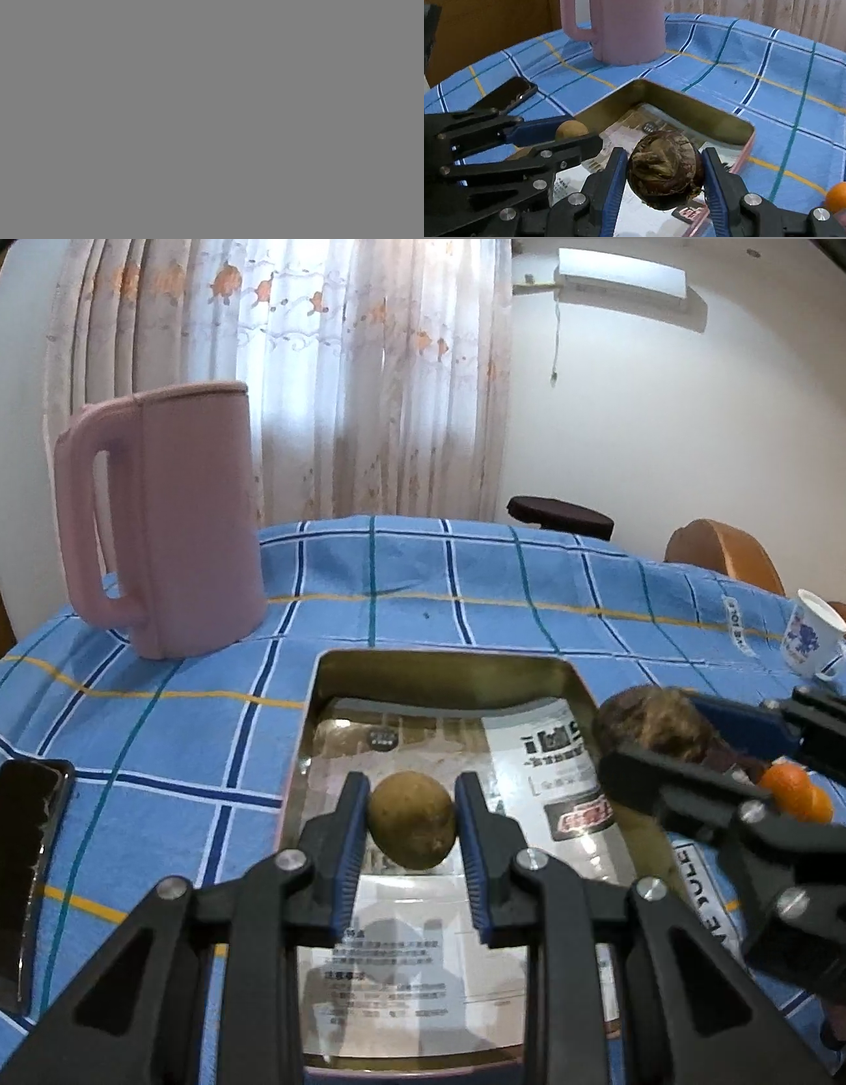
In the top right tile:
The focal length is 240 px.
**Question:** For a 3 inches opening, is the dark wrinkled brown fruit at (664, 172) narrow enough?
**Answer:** Yes

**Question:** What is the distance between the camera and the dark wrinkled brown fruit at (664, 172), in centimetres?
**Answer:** 10 centimetres

